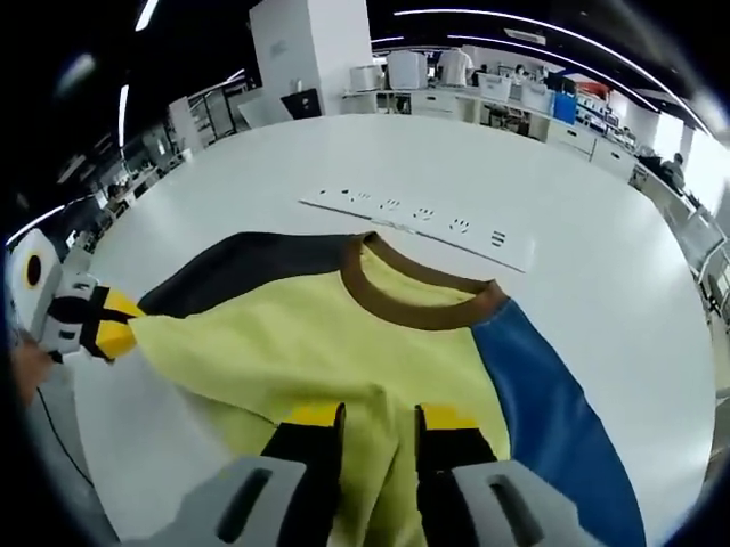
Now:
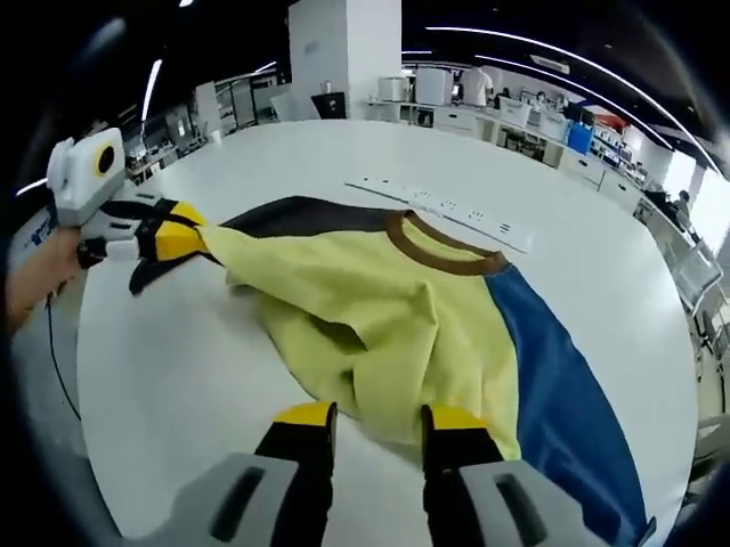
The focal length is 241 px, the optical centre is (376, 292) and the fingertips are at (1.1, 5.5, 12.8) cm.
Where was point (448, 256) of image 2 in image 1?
[422, 302]
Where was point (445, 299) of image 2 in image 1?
[414, 375]
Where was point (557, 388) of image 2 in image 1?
[561, 470]
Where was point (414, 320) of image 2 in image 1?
[371, 431]
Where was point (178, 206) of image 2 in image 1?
[110, 296]
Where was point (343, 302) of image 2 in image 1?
[290, 397]
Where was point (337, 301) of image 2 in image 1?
[282, 395]
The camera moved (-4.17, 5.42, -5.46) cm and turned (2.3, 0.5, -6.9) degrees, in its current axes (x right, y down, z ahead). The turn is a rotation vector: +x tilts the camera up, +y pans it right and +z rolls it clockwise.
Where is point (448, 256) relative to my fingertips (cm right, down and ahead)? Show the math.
Same point in image 1: (422, 302)
Lens distortion: small
Without the rotation = (422, 302) rotated by (-2.3, -0.5, 6.9) degrees = (418, 317)
Disparity in y = 317 - 256 = 61 px
Pixels from centre = 317 - 292 = 25 px
Depth = (focal length · move down - pixels from centre · move ahead) / disparity = (241 · 5.42 - 25 · (-5.46)) / 61 = (1306.22 - (-136.5)) / 61 = 1442.72 / 61 = 23.7 cm
Right of the camera ≈ 7.5 cm
Down from the camera ≈ -3.7 cm
From the fingertips = (right, down, depth) - fingertips = (7.5, -3.7, 23.7) - (1.1, 5.5, 12.8) = (6.4, -9.2, 10.9) cm
If I closed now, would that point be between the fingertips? no
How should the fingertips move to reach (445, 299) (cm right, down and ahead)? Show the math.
Same point in image 1: (414, 375)
Lens distortion: small
Without the rotation = (414, 375) rotated by (-2.3, -0.5, 6.9) degrees = (401, 390)
Disparity in y = 390 - 299 = 91 px
Pixels from centre = 390 - 292 = 98 px
Depth = (focal length · move down - pixels from centre · move ahead) / disparity = (241 · 5.42 - 98 · (-5.46)) / 91 = (1306.22 - (-535.08)) / 91 = 1841.3 / 91 = 20.2 cm
Right of the camera ≈ 6.0 cm
Down from the camera ≈ 0.6 cm
From the fingertips = (right, down, depth) - fingertips = (6.0, 0.6, 20.2) - (1.1, 5.5, 12.8) = (4.9, -4.9, 7.4) cm
If I closed now, would that point be between the fingertips? no
